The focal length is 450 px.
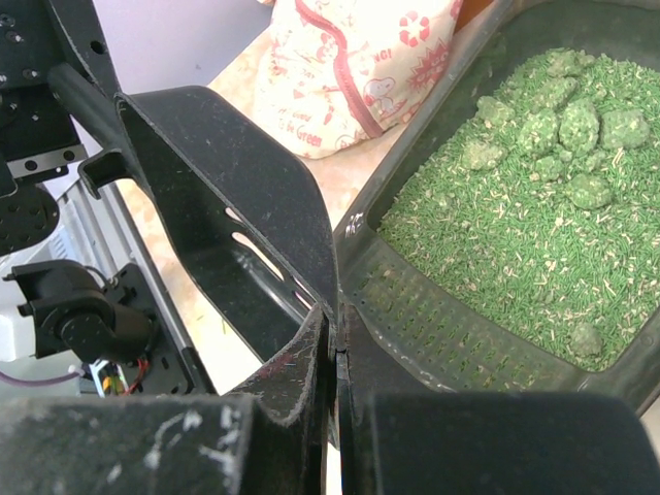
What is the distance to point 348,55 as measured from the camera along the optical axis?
1.366 ft

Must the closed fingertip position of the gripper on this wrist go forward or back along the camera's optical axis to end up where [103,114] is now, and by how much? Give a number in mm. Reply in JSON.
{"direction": "forward", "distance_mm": 63}

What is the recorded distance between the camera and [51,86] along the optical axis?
0.25m

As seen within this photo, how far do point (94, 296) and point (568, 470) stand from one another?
0.47 metres

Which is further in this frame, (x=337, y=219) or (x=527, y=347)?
(x=337, y=219)

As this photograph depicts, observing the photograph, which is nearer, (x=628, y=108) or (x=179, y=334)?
(x=628, y=108)

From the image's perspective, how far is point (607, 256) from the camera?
341 mm

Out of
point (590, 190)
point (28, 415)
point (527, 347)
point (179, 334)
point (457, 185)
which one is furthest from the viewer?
point (179, 334)

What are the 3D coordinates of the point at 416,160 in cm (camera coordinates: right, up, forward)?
(8.1, 8.1, 41.2)

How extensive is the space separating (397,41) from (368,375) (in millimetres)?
376

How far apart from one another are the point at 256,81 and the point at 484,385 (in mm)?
449

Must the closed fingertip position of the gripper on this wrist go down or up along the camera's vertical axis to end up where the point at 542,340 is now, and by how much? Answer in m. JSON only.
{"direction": "down", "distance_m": 0.052}

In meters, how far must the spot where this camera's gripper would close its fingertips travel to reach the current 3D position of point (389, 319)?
0.20

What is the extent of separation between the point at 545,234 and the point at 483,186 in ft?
0.23

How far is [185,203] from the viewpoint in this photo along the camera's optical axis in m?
0.19

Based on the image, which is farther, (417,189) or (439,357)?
(417,189)

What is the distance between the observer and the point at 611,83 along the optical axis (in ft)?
1.26

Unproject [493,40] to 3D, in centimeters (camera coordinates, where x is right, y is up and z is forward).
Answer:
(14.8, 18.7, 39.6)

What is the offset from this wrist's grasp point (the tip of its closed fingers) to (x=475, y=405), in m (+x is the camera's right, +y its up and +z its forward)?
(0.008, 0.010, -0.116)

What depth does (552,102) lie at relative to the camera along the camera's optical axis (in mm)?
395

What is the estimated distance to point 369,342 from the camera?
10.5 centimetres

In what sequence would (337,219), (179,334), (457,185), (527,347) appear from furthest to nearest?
(179,334)
(337,219)
(457,185)
(527,347)

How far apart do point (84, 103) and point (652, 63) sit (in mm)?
438

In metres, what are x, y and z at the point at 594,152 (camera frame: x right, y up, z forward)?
(0.225, 0.081, 0.367)

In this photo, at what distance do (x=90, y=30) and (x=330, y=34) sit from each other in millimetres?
259

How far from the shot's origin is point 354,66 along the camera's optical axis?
411 millimetres

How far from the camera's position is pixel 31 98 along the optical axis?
249 mm
